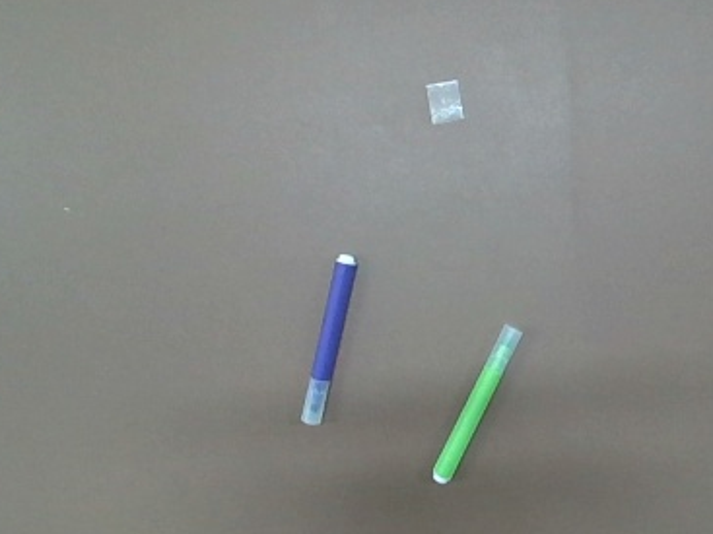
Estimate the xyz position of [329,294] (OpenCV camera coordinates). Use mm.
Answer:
(-19, 21, 579)

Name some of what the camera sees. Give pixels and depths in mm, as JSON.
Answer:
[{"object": "purple pen", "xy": [329, 340], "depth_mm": 578}, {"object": "light green pen", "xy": [476, 404], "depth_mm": 560}]

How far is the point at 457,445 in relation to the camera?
564 millimetres

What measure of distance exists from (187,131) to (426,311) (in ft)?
0.749

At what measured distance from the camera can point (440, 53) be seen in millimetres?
561

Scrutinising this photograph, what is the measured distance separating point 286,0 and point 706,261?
0.371 meters

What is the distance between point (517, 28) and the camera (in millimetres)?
551

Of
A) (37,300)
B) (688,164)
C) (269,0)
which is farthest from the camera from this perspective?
(37,300)

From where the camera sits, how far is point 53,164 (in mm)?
610

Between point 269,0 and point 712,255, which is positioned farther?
point 269,0

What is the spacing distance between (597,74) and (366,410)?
0.308 metres

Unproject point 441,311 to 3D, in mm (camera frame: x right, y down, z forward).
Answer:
(66, 34, 571)

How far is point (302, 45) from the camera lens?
1.889ft

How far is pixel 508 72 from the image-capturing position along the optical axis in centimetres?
55.3

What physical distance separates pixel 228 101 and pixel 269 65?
42mm

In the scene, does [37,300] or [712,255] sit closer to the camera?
[712,255]

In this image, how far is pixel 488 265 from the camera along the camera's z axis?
1.848ft

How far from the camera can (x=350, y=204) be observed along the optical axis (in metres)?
0.577
